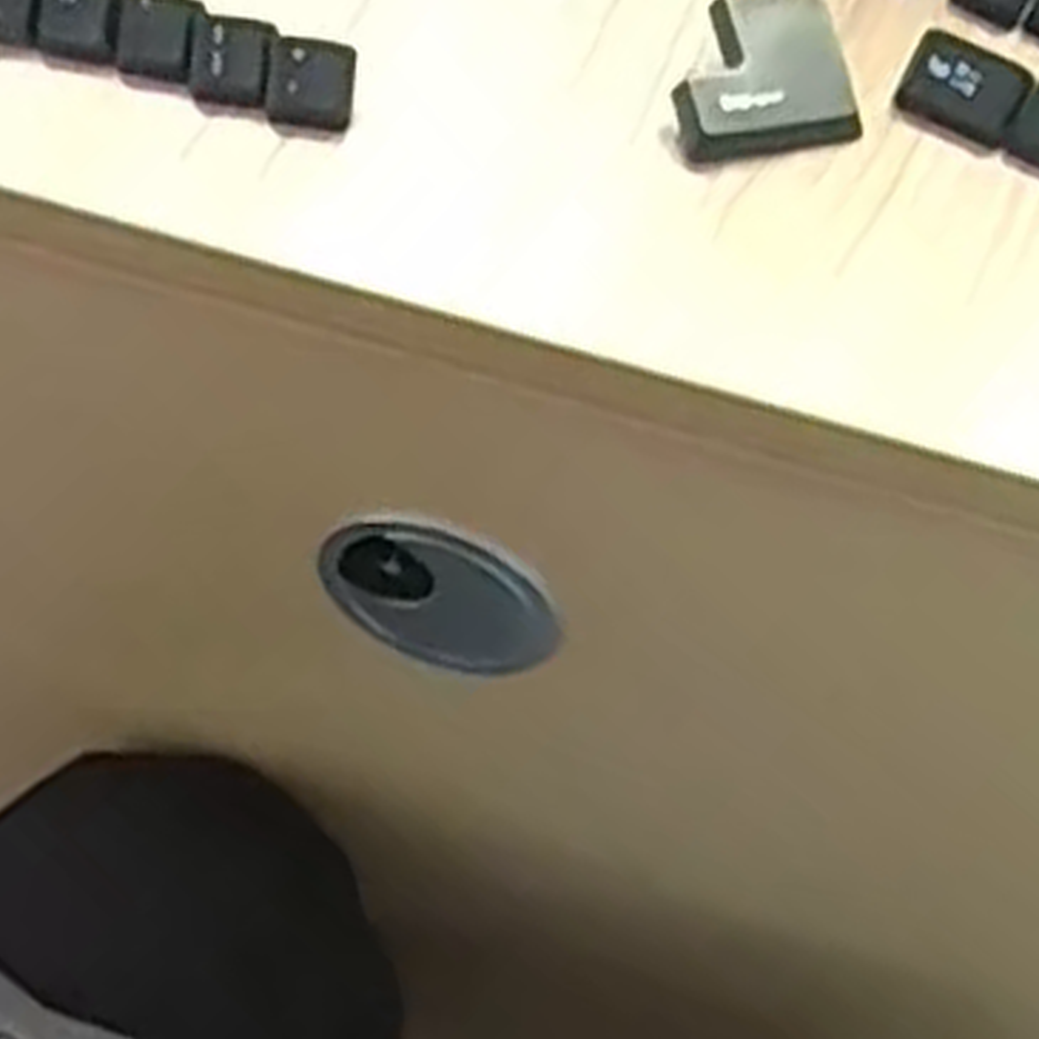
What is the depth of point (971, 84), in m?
0.364
